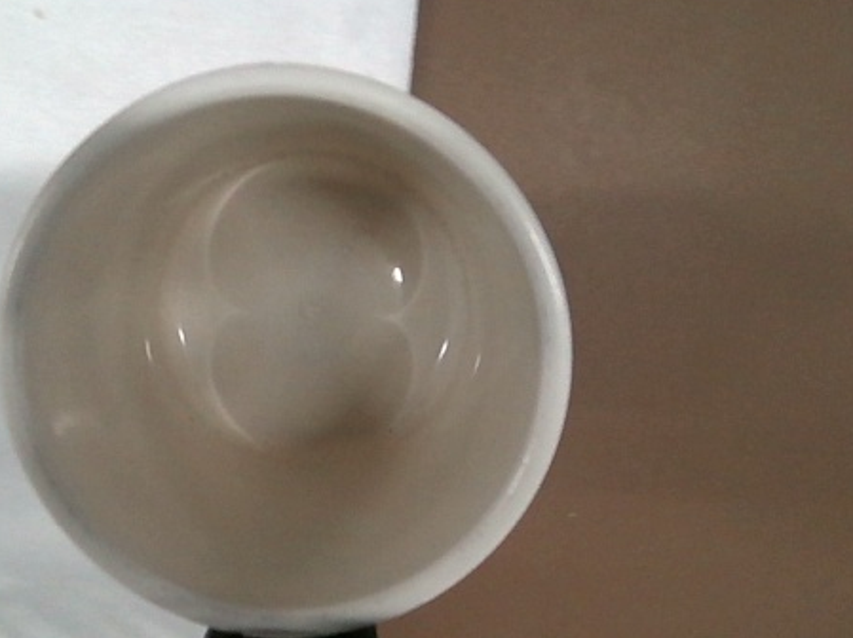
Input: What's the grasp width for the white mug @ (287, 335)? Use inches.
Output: 4.0 inches
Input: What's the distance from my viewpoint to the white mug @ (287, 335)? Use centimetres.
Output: 19.2 centimetres
